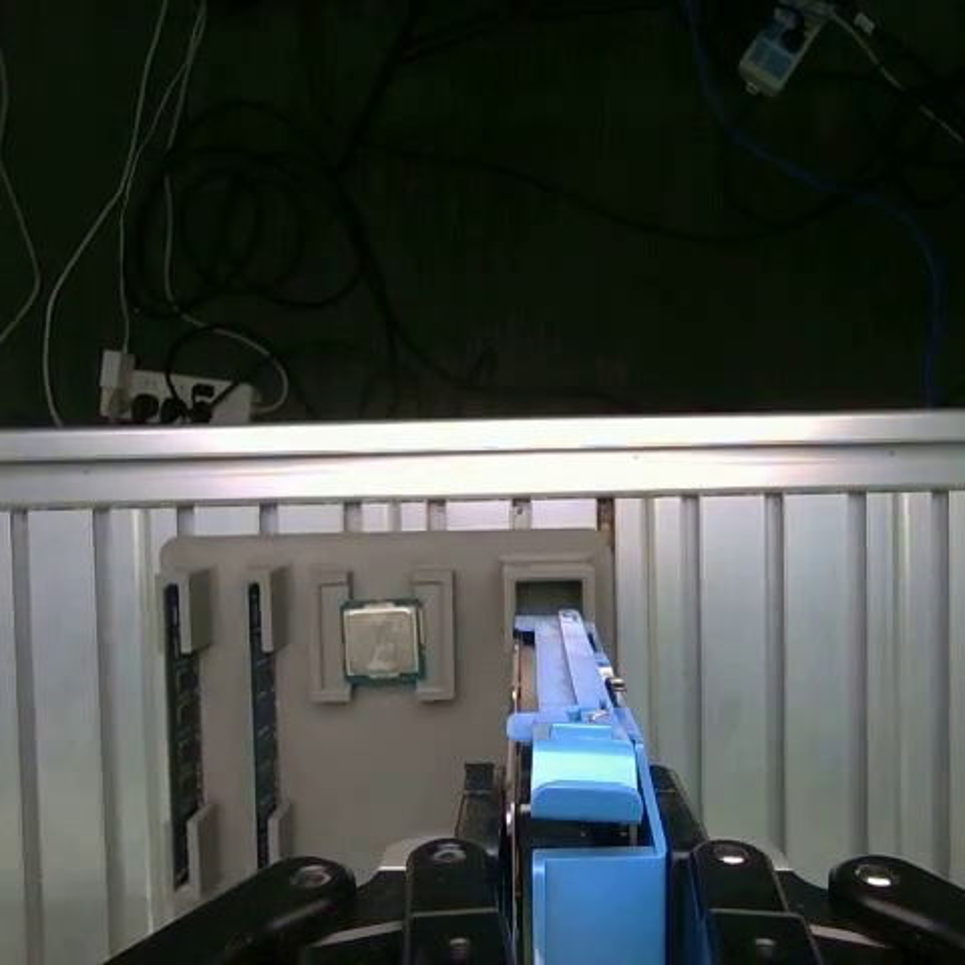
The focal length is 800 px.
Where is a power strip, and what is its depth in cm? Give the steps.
Position in the image: (135, 393)
Edge pixels: (98, 382), (250, 420)
Apparent span = √((250 − 98)² + (420 − 382)²) = 157 px
True span ≈ 22.7 cm
Distance from the camera = focal length × true span / apparent span = 800 × 22.7 / 157 = 115.7 cm
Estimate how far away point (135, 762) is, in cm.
37.5
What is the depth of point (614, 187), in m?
1.189
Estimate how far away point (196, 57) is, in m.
1.182
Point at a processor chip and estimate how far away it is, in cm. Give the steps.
Position in the image: (380, 628)
Edge pixels: (381, 602), (381, 680)
Apparent span = 680 − 602 = 78 px
True span ≈ 3.5 cm
Distance from the camera = focal length × true span / apparent span = 800 × 3.5 / 78 = 35.9 cm
